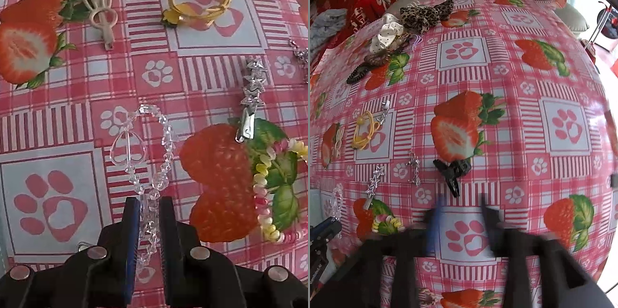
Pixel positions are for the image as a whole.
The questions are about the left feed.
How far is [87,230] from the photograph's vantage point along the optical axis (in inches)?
5.70

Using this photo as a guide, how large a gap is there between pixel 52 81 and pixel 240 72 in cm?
12.7

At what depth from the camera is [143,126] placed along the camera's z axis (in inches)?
5.97

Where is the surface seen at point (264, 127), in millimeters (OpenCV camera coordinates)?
(75, -17, 158)

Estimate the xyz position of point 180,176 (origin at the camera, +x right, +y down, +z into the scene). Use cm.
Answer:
(1.6, 1.4, 15.1)

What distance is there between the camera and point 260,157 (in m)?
0.153

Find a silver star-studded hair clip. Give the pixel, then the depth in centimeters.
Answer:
[251, 93], 15.0 centimeters

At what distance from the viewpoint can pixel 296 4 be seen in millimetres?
170

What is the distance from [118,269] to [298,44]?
0.202 meters

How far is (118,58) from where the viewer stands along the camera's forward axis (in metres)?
0.152

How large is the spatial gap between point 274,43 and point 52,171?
0.184m

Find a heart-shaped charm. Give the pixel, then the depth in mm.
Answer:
(139,144), 151 mm

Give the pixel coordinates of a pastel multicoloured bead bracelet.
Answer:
(285, 191)

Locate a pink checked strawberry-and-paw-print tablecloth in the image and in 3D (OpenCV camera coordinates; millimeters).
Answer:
(50, 121), at (-65, -19, 147)

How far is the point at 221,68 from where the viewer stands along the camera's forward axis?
158 millimetres

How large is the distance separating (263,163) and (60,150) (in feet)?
0.421

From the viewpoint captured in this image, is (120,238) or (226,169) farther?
(226,169)

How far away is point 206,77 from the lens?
0.157m

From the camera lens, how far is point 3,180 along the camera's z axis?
142 mm

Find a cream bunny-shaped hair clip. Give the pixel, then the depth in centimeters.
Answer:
(102, 18), 15.3 centimeters

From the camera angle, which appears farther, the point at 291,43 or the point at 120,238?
the point at 291,43

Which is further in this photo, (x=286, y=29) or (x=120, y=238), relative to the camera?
(x=286, y=29)
